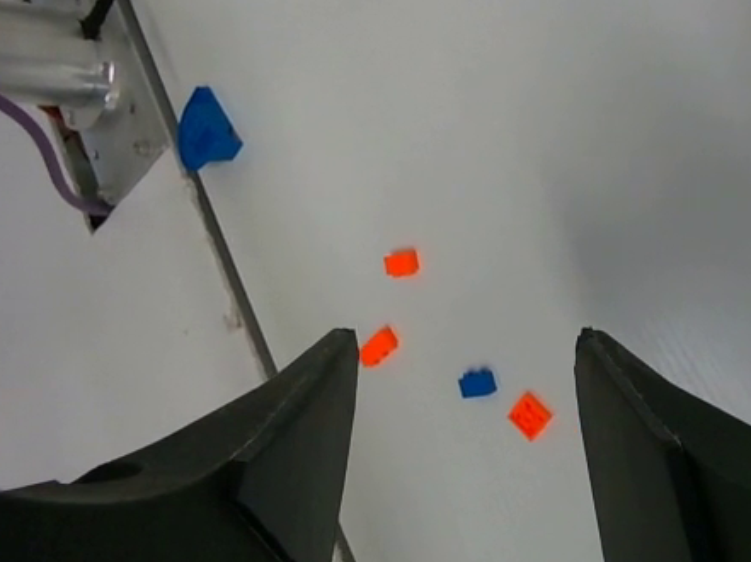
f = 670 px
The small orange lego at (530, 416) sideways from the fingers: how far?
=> Right by 2.8 cm.
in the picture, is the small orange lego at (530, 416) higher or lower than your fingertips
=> Lower.
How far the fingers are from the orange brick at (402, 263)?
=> 19.2 cm.
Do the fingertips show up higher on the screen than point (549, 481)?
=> Yes.
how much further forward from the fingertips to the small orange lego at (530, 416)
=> 6.1 cm.
